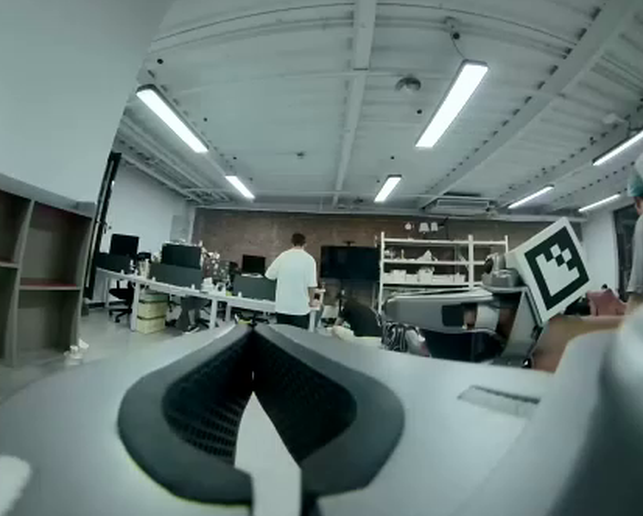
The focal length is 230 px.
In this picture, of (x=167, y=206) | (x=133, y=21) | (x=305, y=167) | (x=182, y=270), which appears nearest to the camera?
(x=133, y=21)

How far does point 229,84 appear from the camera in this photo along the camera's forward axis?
5.546 ft

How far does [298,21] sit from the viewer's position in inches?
47.12

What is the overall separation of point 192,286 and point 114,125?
7.277ft

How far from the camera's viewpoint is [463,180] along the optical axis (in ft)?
12.538

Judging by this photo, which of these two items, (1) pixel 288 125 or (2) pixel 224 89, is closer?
(2) pixel 224 89

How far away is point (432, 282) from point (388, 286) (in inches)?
35.72

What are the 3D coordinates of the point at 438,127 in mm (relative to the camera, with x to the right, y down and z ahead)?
(1157, -1145, 1991)

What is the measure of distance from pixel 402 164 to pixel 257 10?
3.153 metres

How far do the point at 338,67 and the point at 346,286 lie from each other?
4.241 metres

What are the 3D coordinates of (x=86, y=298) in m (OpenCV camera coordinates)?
(-3.258, 0.786, 2.330)

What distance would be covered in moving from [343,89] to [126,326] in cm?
408.7

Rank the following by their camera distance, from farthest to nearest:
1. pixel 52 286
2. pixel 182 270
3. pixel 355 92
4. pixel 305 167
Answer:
pixel 305 167 → pixel 182 270 → pixel 355 92 → pixel 52 286

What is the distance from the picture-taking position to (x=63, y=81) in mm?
350

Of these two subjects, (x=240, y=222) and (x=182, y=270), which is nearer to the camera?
(x=182, y=270)

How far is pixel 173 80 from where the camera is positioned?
5.110ft

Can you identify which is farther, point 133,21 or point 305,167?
point 305,167

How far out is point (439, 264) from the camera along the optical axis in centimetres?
506.8

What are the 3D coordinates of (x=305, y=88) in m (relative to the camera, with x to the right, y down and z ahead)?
(-0.066, -1.651, 1.954)

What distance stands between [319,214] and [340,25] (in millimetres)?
3983

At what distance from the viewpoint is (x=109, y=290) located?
2.677m

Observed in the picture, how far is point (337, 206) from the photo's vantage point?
16.838 feet

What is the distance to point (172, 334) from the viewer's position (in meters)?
2.859
